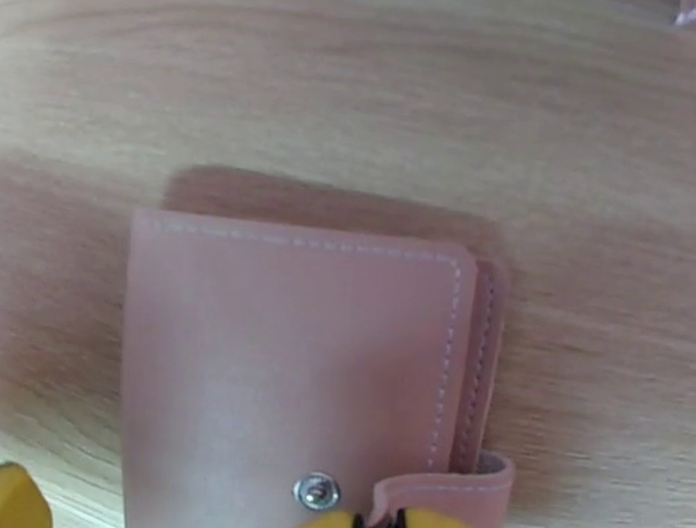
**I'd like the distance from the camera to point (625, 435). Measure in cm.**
around 11.2 centimeters

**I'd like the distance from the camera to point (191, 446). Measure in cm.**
around 11.3 centimeters

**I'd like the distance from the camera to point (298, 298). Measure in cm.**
around 10.8 centimeters

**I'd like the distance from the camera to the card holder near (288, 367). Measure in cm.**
around 10.8 centimeters

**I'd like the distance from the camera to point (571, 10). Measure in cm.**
around 11.0 centimeters

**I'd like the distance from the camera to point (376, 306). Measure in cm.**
around 10.6 centimeters

